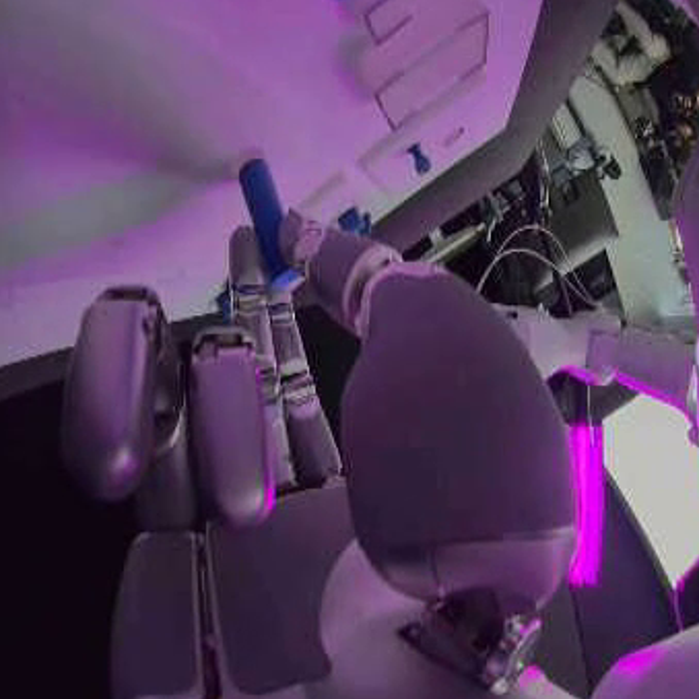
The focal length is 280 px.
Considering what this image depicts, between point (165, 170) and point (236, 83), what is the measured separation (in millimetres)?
47

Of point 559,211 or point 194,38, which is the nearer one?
point 194,38

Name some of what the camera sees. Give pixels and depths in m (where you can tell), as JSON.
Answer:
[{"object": "board", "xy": [130, 77], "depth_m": 0.056}, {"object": "peg", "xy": [262, 213]}]

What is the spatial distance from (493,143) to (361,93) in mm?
278

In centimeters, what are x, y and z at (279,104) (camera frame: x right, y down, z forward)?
(-3.3, -9.2, 10.7)

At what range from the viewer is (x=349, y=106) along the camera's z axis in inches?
5.21

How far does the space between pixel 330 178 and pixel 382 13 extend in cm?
12.1

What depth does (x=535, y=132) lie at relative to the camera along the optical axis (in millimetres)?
343

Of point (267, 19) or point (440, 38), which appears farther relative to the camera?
point (440, 38)

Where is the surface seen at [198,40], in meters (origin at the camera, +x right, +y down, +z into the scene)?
(-0.051, -0.082, 0.061)

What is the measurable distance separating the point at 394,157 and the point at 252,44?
0.153m

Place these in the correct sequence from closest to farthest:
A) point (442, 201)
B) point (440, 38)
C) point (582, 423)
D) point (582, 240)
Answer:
point (440, 38)
point (442, 201)
point (582, 423)
point (582, 240)

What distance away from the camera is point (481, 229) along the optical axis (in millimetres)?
1480

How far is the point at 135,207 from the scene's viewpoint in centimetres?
10.6

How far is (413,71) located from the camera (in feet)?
0.347

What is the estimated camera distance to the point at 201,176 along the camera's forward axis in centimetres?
12.0

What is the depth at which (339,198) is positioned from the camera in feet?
0.747

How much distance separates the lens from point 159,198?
0.371ft
